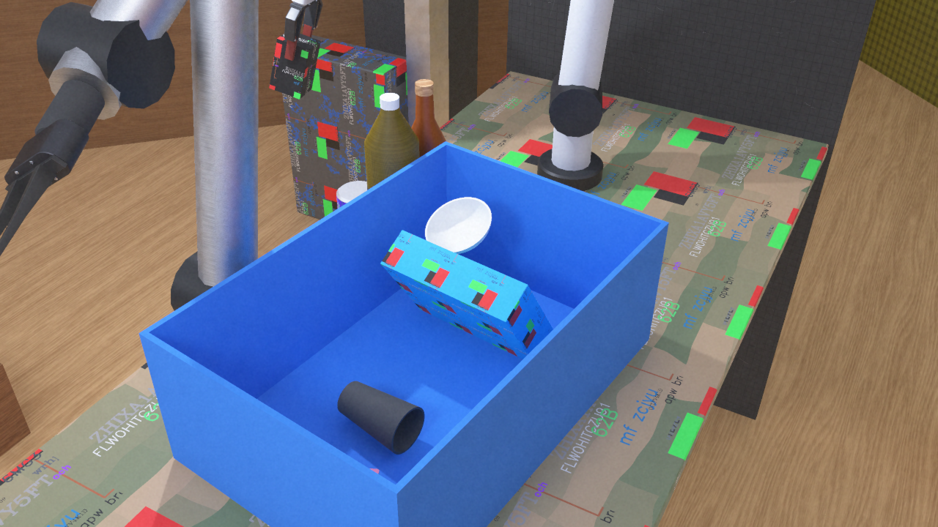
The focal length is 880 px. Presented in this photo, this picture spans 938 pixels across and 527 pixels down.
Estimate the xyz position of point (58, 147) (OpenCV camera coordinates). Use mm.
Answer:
(-442, -125, 948)

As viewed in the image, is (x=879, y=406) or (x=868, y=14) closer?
(x=868, y=14)

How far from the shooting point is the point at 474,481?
1008mm

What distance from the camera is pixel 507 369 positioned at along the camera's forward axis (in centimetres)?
131.7

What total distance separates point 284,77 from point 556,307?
27.88 inches

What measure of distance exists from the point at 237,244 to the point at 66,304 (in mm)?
1852

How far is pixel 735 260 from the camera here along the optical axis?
5.113 ft

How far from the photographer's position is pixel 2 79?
3345 mm

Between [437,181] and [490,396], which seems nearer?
[490,396]

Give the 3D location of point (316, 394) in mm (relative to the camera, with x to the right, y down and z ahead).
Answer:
(-220, 189, 1273)

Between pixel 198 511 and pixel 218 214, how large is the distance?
38.4cm

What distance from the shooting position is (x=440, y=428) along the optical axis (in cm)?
122.1

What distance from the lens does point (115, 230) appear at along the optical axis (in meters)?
3.123

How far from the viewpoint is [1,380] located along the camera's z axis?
220.4 centimetres

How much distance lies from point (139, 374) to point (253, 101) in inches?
18.28

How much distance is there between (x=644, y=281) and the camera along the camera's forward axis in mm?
1256

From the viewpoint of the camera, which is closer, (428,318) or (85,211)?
(428,318)

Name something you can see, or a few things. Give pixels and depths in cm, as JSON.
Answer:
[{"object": "bowl", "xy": [459, 225], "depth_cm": 135.2}]
